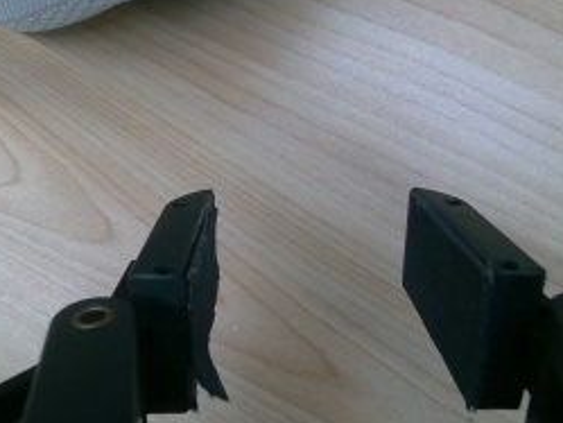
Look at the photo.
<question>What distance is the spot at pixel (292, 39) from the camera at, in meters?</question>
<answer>roughly 0.160 meters</answer>
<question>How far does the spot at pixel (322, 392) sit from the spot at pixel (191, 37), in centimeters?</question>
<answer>roughly 11.9 centimeters</answer>
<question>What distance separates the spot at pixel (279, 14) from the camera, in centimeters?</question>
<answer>roughly 16.1 centimeters</answer>
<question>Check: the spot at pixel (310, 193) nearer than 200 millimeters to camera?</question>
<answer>yep</answer>
